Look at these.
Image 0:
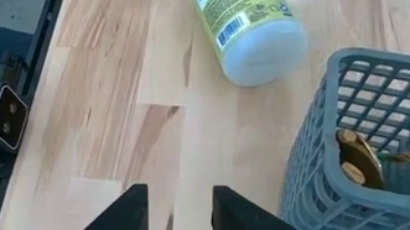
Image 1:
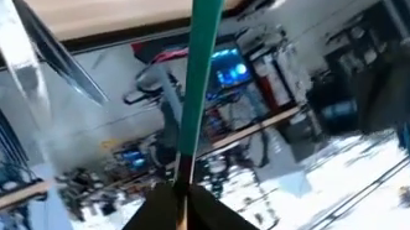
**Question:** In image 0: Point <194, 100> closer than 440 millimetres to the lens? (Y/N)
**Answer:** Y

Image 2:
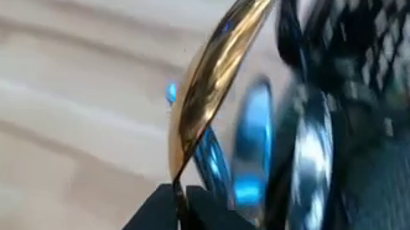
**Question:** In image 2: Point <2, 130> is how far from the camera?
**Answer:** 344 millimetres

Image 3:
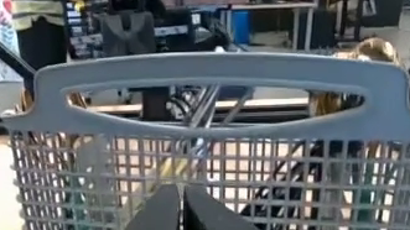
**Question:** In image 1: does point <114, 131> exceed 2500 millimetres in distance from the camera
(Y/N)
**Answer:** Y

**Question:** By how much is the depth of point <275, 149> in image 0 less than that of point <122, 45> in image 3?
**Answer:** 209 millimetres

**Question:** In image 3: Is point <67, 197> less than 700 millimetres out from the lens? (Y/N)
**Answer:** Y

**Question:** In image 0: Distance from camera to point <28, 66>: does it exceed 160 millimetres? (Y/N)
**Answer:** Y

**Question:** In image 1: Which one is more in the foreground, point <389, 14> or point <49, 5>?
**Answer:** Point <49, 5>

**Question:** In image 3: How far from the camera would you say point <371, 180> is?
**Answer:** 283 millimetres

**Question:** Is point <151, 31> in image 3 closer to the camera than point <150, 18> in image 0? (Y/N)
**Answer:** N

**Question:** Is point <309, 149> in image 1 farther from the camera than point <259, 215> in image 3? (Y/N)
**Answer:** Y

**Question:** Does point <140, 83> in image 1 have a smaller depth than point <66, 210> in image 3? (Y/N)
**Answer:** N

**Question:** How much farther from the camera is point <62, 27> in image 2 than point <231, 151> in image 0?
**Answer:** 87 millimetres

